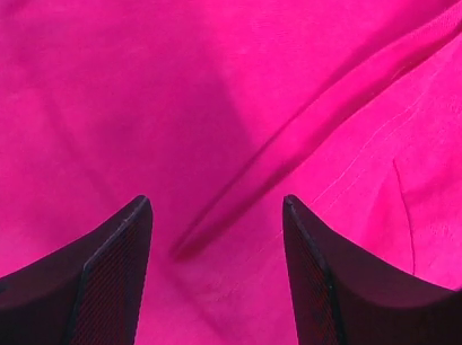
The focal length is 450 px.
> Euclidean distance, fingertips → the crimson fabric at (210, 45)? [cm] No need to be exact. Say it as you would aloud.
six centimetres
